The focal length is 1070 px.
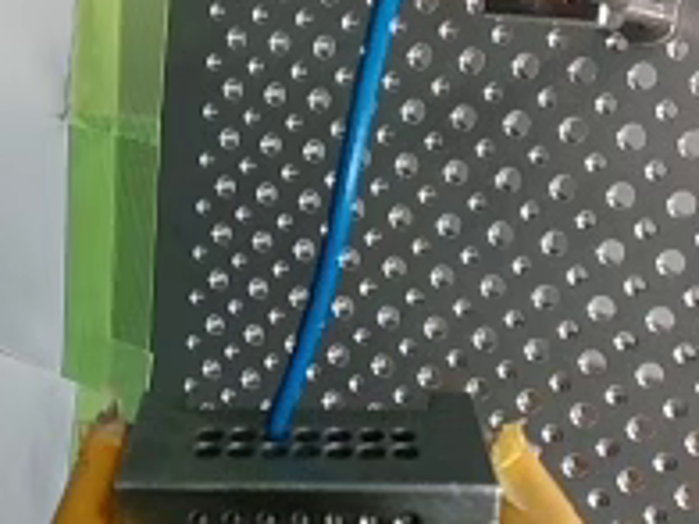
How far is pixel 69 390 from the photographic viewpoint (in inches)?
19.84

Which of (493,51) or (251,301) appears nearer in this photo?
(493,51)

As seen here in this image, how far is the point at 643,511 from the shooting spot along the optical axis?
39.0 cm

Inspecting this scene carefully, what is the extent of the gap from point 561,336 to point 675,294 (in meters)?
0.043

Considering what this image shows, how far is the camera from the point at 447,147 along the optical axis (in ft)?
1.325

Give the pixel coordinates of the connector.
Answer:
[304,472]

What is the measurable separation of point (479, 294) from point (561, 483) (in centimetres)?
7.7

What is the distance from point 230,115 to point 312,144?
0.039m

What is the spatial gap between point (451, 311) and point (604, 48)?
0.110 m

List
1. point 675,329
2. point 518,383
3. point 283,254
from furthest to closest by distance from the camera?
point 283,254
point 518,383
point 675,329

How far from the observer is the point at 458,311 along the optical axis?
411 millimetres

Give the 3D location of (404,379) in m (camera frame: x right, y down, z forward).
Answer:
(0.022, 0.047, 0.425)

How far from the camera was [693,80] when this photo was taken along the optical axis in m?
0.364

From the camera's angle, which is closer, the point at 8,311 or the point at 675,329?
the point at 675,329

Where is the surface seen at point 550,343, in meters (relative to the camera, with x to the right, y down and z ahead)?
(0.074, 0.030, 0.397)

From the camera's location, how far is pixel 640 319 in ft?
1.251

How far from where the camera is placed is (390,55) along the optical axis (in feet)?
1.340

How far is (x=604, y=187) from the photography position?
381 mm
